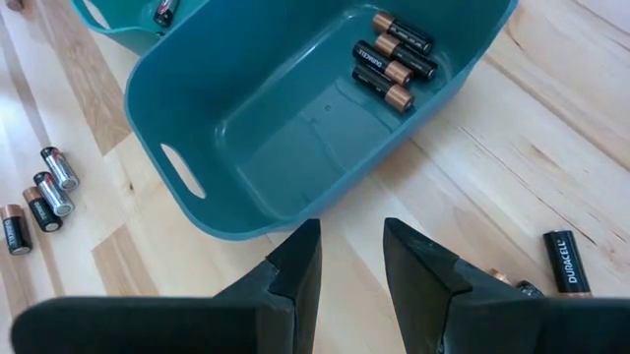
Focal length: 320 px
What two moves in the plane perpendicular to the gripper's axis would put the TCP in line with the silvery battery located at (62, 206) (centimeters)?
The in-plane displacement from the gripper axis to the silvery battery located at (62, 206) amounts to 24 cm left and 6 cm down.
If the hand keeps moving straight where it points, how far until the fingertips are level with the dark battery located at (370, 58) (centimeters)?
Estimated 15 cm.
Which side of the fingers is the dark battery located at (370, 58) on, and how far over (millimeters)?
For the dark battery located at (370, 58): 26 mm right.
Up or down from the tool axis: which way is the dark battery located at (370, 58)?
For pointing at the dark battery located at (370, 58), the required vertical shift in the gripper's own frame is up.
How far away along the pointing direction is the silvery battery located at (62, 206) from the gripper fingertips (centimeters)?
The silvery battery located at (62, 206): 15 cm.
